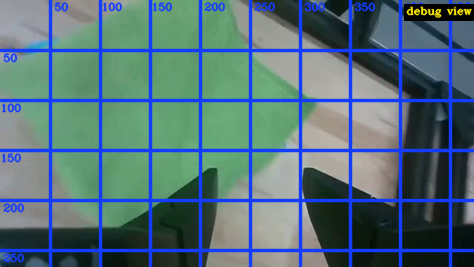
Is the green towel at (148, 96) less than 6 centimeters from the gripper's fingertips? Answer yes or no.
No
